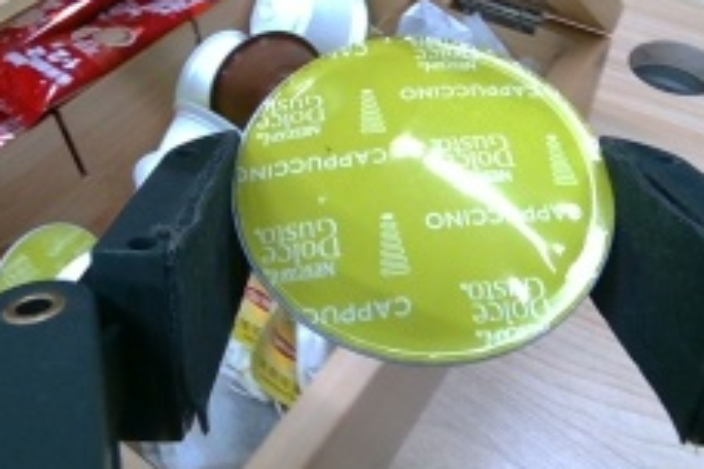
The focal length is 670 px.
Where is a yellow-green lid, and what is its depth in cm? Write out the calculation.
Location: (421, 199)
Opposite edges: (236, 202), (609, 202)
Apparent size = 609 - 236 = 373 px
Real size: about 4.7 cm
Depth = focal length * real size / apparent size = 670 * 4.7 / 373 = 8.4 cm
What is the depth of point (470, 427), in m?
0.230
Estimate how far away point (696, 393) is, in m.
0.072
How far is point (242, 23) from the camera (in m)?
0.298
